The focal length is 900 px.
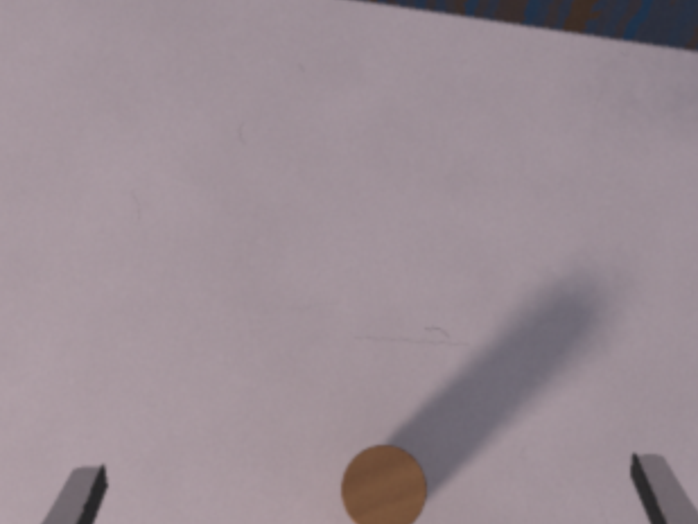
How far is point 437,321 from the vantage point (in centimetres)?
30.0

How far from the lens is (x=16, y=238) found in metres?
0.315

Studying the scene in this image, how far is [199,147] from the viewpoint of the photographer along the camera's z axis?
1.048 feet

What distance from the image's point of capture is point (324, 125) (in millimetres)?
319

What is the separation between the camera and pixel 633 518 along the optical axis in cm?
28.3

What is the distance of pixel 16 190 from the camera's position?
12.55 inches

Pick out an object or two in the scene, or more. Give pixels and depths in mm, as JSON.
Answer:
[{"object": "cylinder", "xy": [382, 488], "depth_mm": 235}]
